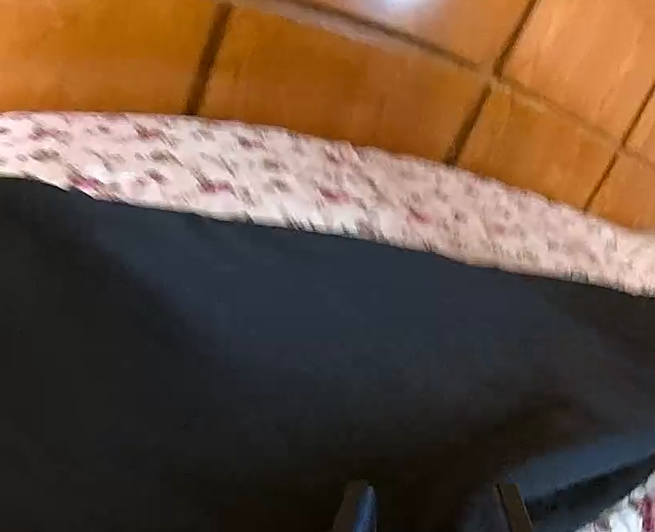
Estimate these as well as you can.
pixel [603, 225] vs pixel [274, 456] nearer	Pixel [274, 456].
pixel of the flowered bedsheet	[644, 525]
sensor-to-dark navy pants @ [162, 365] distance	176 mm.
